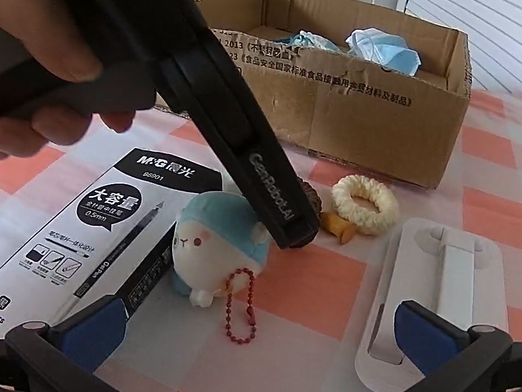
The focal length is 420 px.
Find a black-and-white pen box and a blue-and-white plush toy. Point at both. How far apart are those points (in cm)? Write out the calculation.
Black-and-white pen box: pixel (90, 234), depth ≈ 19.7 cm
Blue-and-white plush toy: pixel (212, 246), depth ≈ 18.2 cm
Offset across the image ≈ 6.4 cm
Depth offset = 19.7 - 18.2 = 1.5 cm
Total distance = √(offset across the image² + depth offset²) = √(6.4² + 1.5²) = 6.6 cm
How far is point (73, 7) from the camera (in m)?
0.115
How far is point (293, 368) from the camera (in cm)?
17.6
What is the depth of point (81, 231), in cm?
19.8
